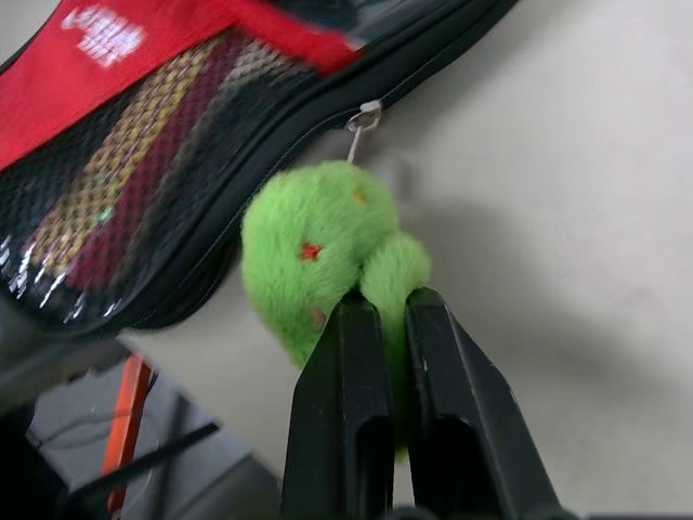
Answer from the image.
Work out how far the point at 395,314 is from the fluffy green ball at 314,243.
0.022 meters.
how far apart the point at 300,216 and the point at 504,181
0.080 meters.
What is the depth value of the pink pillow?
Not in this picture.
